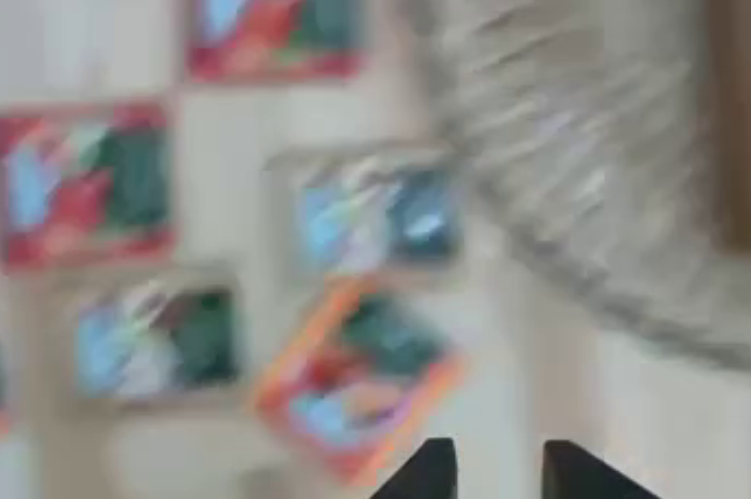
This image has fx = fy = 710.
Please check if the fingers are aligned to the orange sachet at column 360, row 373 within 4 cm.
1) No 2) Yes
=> 1) No
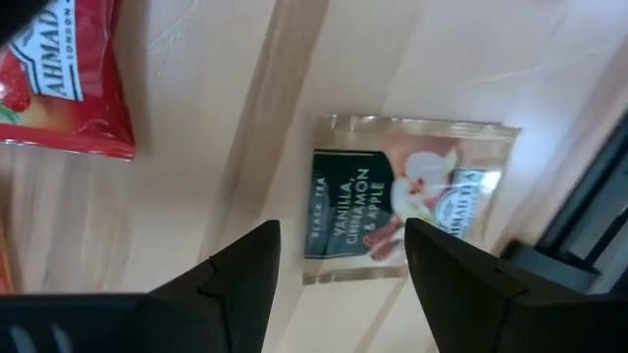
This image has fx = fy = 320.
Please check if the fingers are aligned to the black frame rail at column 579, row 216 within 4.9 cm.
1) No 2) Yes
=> 1) No
